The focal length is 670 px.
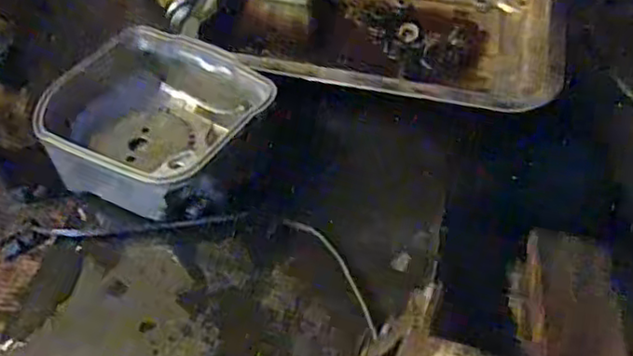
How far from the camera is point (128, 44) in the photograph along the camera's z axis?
0.439m

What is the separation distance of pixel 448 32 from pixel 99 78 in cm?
25.3

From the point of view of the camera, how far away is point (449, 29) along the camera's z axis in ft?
1.633

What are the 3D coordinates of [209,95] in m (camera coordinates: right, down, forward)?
(-0.075, -0.058, 0.466)

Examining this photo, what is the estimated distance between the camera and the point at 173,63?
0.459m

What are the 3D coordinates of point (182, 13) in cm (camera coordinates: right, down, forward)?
(-9.5, -11.6, 46.6)

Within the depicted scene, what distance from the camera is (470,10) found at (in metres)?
0.513

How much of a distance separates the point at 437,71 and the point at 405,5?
8.3cm

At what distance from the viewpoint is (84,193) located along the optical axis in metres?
0.411

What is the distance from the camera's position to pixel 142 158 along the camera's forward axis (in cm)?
40.1

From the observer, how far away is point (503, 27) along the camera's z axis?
0.494m

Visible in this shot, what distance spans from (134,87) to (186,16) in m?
0.067

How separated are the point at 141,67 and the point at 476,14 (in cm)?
25.6

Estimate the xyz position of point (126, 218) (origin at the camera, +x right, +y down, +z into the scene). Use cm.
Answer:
(-11.3, 2.4, 40.3)

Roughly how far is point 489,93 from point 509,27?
0.076 m

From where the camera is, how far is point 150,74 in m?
0.450

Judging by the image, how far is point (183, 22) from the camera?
46.3 centimetres

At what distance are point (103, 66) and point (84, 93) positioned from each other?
24 millimetres
